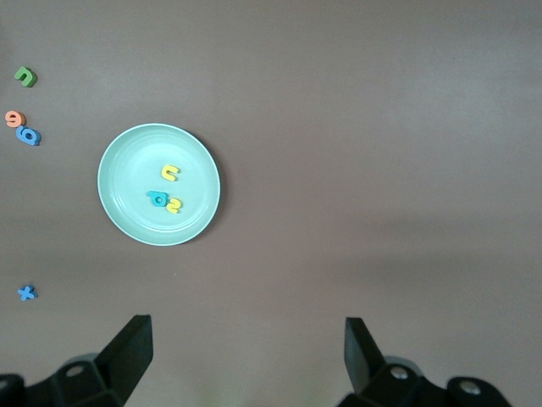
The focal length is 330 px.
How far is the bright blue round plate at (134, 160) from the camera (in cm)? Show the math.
Physical size ≈ 19.8 cm
Edge pixels: (97, 184), (219, 184)
Size in pixels = 219 - 97 = 122 px
Depth = focal length × physical size / size in pixels = 330 × 19.8 / 122 = 53.6 cm
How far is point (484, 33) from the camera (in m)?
0.496
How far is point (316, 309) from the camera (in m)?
0.588
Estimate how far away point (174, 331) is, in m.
0.602
